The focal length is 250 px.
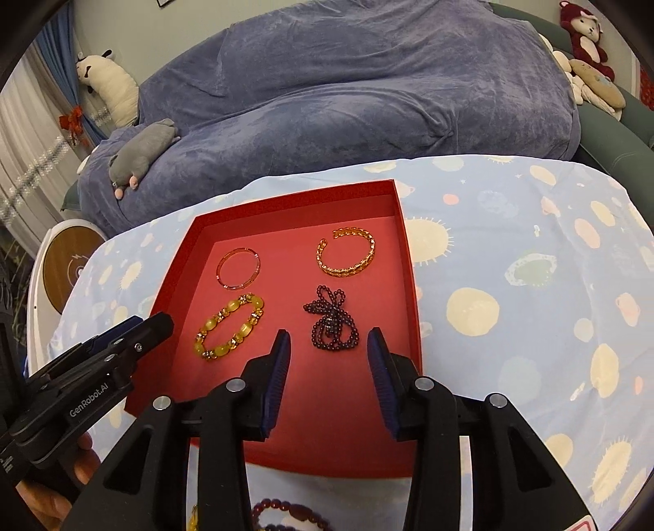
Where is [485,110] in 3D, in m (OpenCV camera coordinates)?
(0.487, -0.510, 0.548)

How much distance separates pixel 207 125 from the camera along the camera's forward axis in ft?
3.280

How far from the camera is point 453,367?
165 millimetres

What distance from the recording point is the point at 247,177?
0.760 m

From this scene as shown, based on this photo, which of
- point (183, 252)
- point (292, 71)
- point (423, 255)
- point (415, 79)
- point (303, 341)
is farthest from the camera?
point (292, 71)

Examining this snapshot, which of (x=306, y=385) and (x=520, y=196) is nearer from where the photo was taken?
(x=306, y=385)

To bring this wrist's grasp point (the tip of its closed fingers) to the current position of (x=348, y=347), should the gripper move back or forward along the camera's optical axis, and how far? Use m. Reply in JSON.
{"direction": "forward", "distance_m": 0.065}

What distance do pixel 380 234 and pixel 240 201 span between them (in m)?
0.229

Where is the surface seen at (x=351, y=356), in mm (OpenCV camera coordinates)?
(18, 63, 191)

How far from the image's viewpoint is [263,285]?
255 mm

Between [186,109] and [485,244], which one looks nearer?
[485,244]

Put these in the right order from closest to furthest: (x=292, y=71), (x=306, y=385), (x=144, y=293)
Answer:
(x=306, y=385), (x=144, y=293), (x=292, y=71)

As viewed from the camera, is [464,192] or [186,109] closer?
[464,192]

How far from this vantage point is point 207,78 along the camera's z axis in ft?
2.963

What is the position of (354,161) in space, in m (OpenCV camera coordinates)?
(0.081, -0.352, 0.726)

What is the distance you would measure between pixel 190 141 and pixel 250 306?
104.8 centimetres

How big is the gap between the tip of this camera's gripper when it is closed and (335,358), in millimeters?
70

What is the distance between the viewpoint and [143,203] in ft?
2.699

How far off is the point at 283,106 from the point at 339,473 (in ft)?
3.216

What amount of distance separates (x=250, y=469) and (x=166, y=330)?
0.126 meters

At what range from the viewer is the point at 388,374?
8.7 centimetres

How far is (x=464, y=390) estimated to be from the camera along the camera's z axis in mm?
152

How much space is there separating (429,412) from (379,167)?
322mm

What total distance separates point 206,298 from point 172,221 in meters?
0.243

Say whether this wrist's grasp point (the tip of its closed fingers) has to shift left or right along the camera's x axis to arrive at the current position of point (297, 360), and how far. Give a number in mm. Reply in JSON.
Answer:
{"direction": "left", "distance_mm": 26}

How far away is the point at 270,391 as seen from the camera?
0.271 feet

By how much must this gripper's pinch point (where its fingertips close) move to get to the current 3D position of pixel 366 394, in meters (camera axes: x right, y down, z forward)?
(0.027, 0.051, 0.041)
